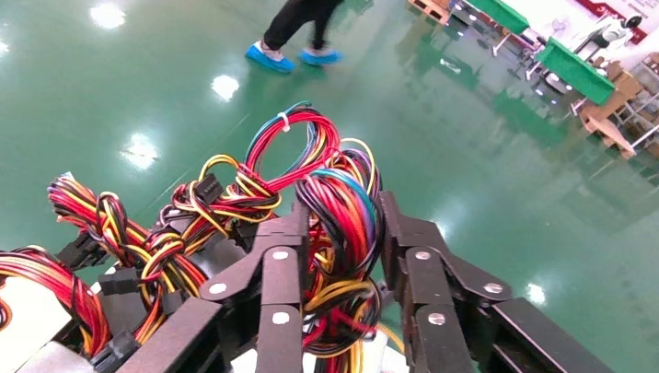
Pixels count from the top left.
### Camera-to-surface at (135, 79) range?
1.87 m from the camera.

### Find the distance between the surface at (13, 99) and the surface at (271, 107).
Estimated: 1.15 m.

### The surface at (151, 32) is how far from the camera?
2.15 m.

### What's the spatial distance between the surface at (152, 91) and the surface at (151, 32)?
Estimated: 0.50 m.

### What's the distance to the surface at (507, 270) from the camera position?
Its depth is about 2.45 m.

